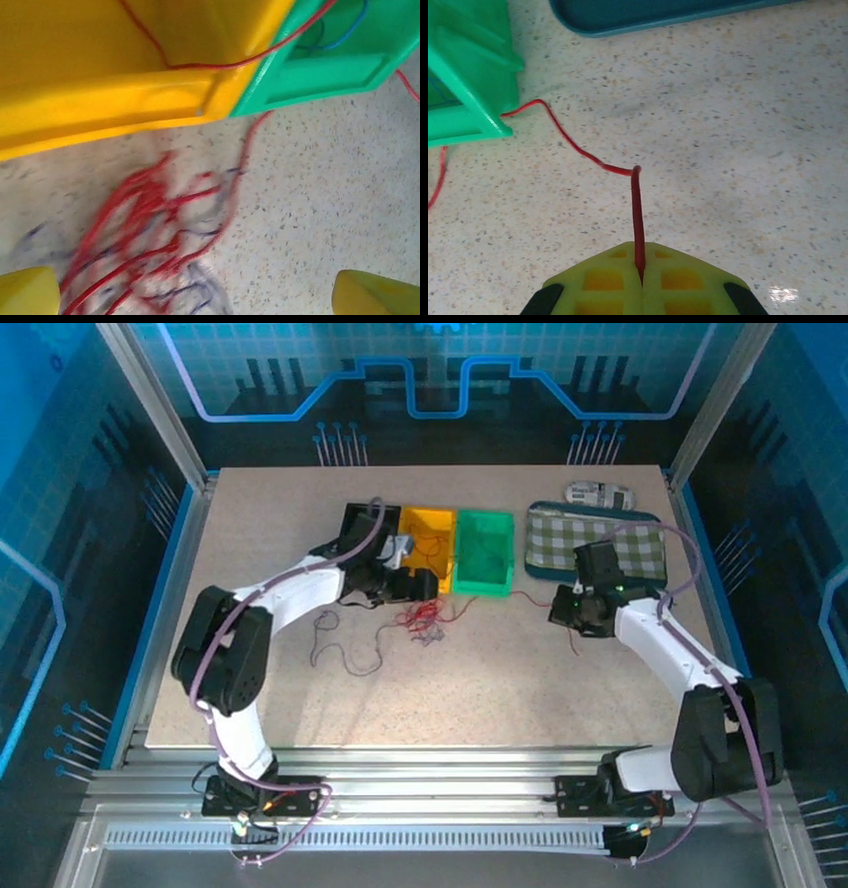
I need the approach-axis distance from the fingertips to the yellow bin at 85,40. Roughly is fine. about 9 centimetres
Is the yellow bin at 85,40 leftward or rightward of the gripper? left
